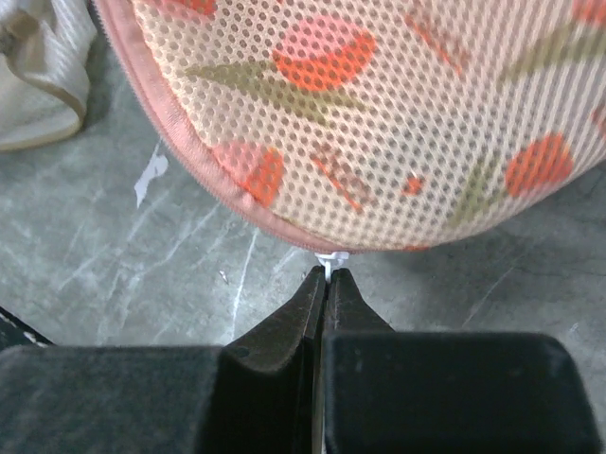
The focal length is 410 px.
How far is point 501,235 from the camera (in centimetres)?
16.5

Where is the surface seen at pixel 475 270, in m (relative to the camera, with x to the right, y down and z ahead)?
(0.074, 0.019, 0.169)

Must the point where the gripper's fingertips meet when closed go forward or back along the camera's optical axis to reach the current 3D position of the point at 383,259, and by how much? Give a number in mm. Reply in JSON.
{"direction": "forward", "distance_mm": 37}

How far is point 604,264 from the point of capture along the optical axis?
0.148m

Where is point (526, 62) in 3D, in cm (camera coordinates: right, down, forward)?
(6.9, -5.1, 11.9)

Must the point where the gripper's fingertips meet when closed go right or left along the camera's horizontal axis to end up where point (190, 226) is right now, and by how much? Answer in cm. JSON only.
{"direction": "left", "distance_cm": 7.1}

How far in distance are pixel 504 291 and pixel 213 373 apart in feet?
0.523

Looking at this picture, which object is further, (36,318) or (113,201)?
(36,318)

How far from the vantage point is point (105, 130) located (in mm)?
261

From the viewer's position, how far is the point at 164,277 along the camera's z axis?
238 mm

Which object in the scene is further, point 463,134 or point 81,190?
point 81,190

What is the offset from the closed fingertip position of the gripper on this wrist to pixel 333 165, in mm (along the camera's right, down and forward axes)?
(-1, -38, -19)

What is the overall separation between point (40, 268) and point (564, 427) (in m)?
0.314

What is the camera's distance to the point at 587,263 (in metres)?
0.151

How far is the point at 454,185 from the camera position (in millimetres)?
122

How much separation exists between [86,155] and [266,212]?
18.4 cm

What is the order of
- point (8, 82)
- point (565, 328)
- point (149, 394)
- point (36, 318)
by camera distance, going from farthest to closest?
1. point (36, 318)
2. point (8, 82)
3. point (565, 328)
4. point (149, 394)

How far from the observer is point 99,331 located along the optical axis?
257 millimetres

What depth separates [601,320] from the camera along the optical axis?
14.8 cm

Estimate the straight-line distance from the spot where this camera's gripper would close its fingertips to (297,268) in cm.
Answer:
5.6

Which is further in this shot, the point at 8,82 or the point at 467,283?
the point at 8,82

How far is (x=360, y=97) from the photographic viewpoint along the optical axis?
0.129 metres

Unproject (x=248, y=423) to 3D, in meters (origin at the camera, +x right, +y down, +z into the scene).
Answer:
(-0.006, 0.021, 0.044)

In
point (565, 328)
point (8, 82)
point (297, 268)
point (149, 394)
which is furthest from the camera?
point (8, 82)

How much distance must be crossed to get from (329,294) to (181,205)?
14.5 cm

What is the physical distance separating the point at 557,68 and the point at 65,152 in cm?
27.6
